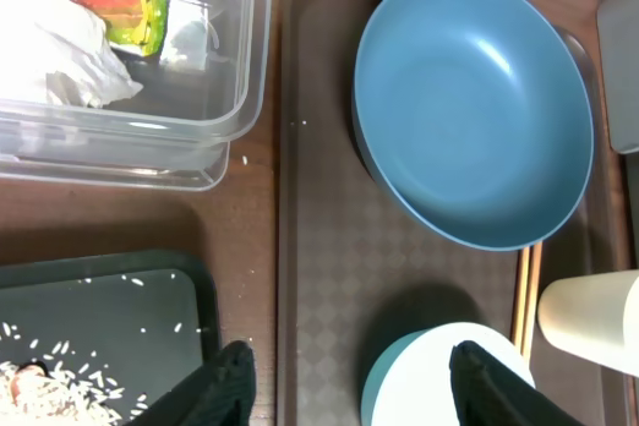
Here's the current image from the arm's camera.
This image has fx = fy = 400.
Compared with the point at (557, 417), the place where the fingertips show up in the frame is higher.
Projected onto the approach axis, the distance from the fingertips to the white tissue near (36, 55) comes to 5.2 in.
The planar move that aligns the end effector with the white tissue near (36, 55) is 5.9 in left and 2.4 in up.
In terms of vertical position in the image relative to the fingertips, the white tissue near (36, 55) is further up.
